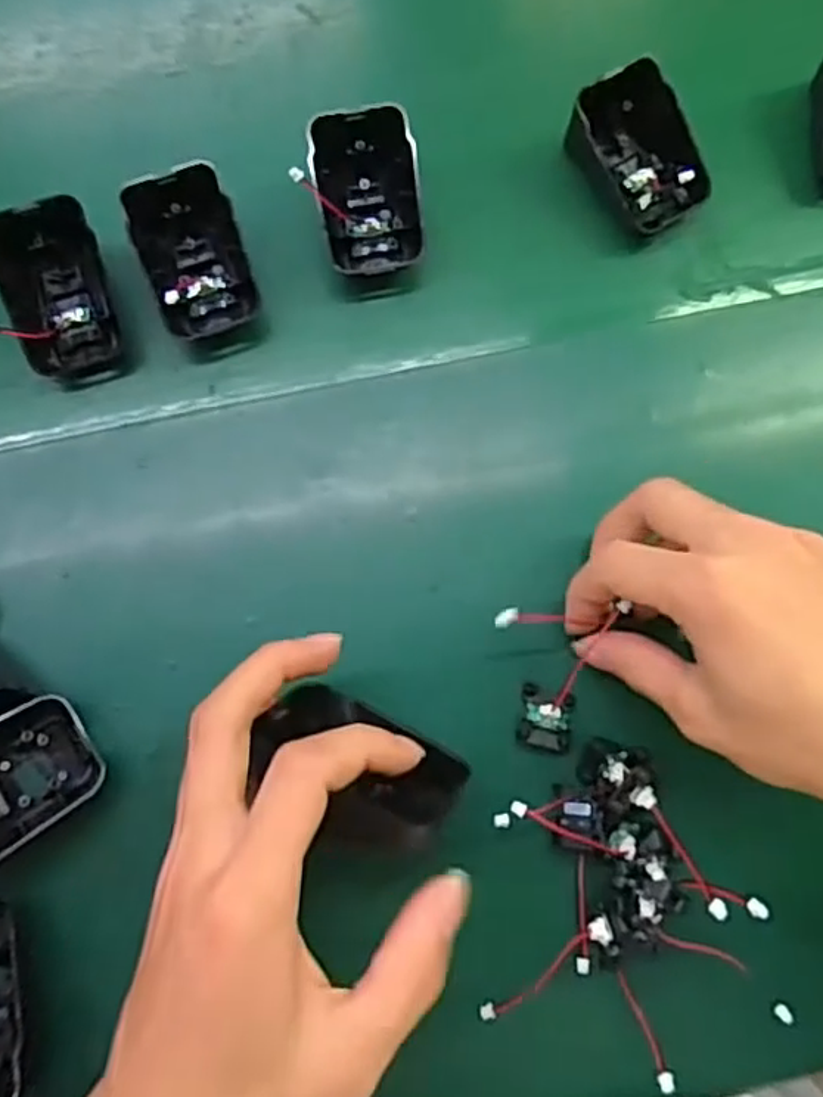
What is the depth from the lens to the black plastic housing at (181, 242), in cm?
36.8
